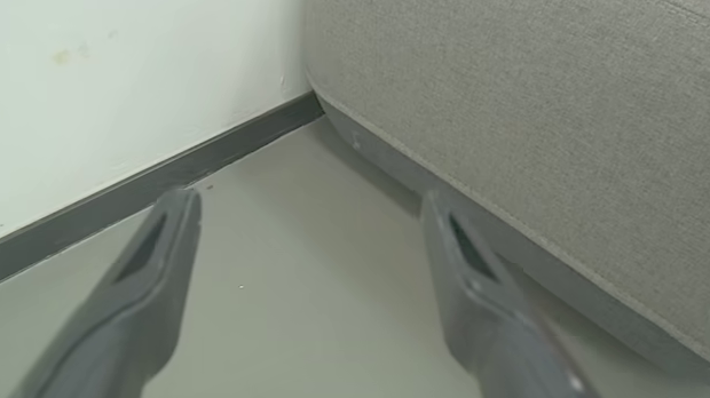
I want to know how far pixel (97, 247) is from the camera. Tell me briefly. 57.3 cm or so.
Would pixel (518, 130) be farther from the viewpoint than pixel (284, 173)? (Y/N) N.
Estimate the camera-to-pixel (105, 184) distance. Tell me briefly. About 57.3 cm from the camera.
